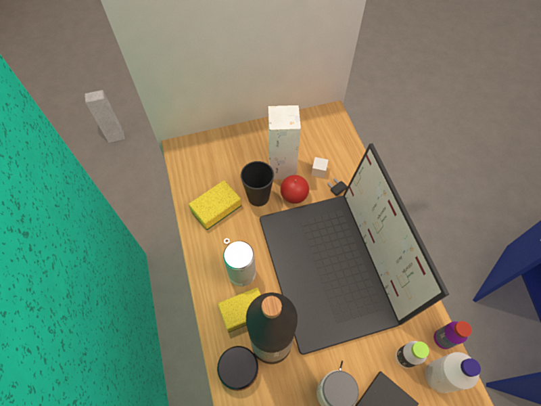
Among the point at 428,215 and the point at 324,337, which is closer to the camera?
the point at 324,337

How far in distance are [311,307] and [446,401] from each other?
33.0 centimetres

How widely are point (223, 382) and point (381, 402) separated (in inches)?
12.56

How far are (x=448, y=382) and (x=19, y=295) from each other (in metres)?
0.777

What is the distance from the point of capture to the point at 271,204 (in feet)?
3.438

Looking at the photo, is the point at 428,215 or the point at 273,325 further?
the point at 428,215

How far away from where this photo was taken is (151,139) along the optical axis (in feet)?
6.861

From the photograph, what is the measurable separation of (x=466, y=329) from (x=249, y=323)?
44.2 cm

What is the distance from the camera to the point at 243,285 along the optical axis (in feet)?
3.052

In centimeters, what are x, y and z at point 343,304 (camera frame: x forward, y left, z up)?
(90.9, -16.5, -22.9)

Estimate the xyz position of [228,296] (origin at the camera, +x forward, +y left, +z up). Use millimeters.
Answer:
(930, 98, -217)

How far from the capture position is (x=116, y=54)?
94.59 inches

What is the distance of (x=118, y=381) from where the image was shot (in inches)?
40.16

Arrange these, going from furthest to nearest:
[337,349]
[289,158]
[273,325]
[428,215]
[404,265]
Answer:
[428,215] > [289,158] > [337,349] > [404,265] > [273,325]

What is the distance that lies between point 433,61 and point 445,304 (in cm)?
145.7

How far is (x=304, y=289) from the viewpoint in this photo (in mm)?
925

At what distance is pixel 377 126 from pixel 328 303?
1.441 metres

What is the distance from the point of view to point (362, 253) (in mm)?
969

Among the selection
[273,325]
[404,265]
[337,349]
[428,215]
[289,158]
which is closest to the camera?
[273,325]

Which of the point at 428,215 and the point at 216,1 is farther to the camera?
the point at 428,215

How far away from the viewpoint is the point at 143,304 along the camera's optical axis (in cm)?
148.9

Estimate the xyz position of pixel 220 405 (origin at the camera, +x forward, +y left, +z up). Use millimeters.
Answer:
(821, 103, -414)

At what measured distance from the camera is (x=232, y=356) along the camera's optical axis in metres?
0.833
